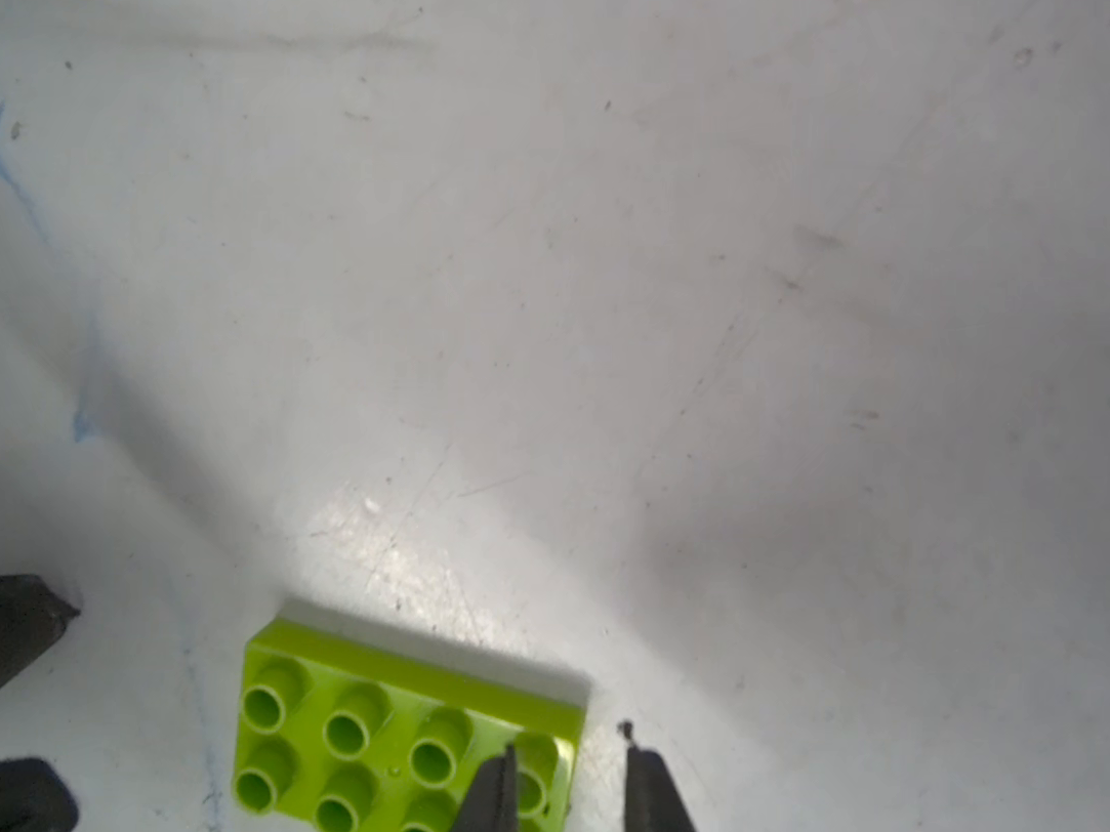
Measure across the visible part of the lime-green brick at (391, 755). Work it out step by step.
Real size ≈ 6.1 cm
Opposite edges: (239, 710), (566, 808)
Size in the image = √((566 - 239)² + (808 - 710)²) = 341 px
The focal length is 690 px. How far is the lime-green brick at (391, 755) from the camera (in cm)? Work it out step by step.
Distance from the camera = focal length · real size / size in the image = 690 · 6.1 / 341 = 12.3 cm
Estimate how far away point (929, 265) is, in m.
0.107
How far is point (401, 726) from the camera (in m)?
0.124
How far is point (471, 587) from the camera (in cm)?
12.7
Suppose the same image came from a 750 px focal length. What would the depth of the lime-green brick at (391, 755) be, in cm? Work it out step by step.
Distance from the camera = focal length · real size / size in the image = 750 · 6.1 / 341 = 13.4 cm
